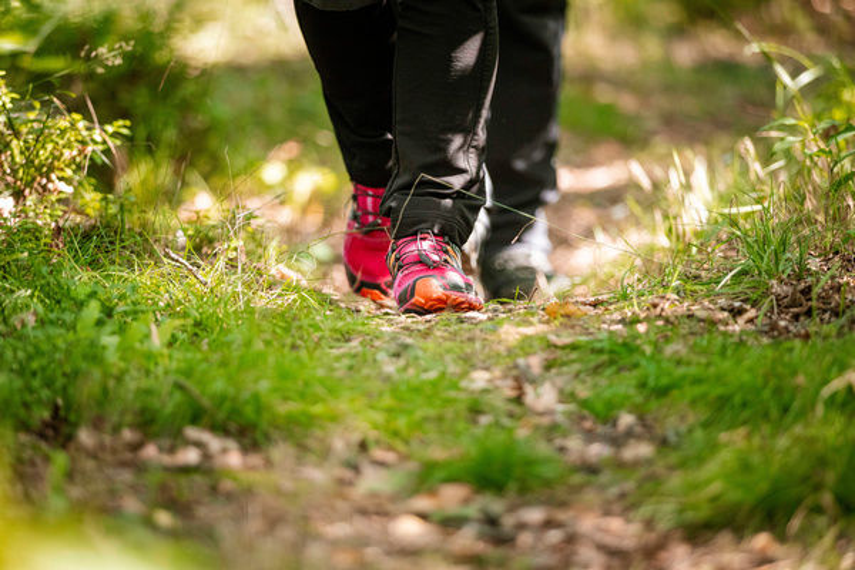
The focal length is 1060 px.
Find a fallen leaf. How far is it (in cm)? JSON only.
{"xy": [441, 499], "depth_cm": 76.9}
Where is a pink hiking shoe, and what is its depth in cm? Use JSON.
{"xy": [368, 245], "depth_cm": 130.4}
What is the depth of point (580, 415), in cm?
85.5
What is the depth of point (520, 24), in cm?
133.2
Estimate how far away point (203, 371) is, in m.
0.860
